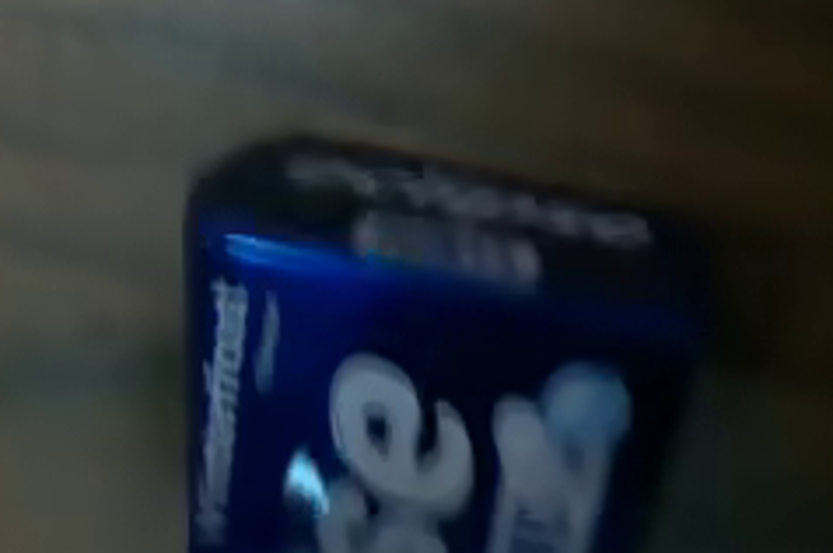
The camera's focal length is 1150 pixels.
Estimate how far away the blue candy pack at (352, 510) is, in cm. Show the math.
Physical size ≈ 3.6 cm
Opposite edges: (192, 504), (650, 523)
Size in pixels = √((650 - 192)² + (523 - 504)²) = 458 px
Distance from the camera = focal length × physical size / size in pixels = 1150 × 3.6 / 458 = 9.0 cm
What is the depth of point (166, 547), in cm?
11.5
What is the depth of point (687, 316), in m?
0.080
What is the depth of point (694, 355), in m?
0.080
